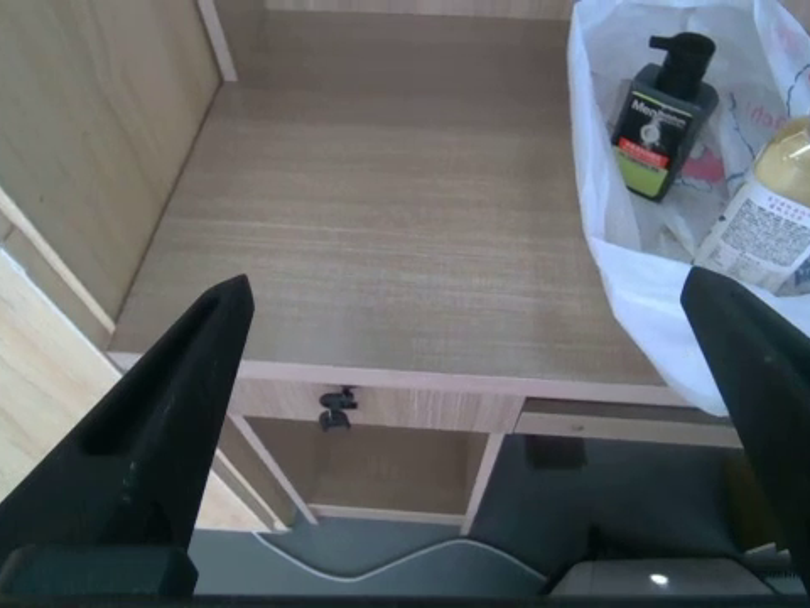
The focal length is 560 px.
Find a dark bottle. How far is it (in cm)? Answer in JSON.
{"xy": [670, 102], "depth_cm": 40.9}
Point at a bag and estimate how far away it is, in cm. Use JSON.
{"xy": [772, 70], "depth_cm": 44.1}
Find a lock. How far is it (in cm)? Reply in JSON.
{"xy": [336, 402], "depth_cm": 42.8}
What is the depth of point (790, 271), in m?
0.36
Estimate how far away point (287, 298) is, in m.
0.42
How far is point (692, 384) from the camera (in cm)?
35.2
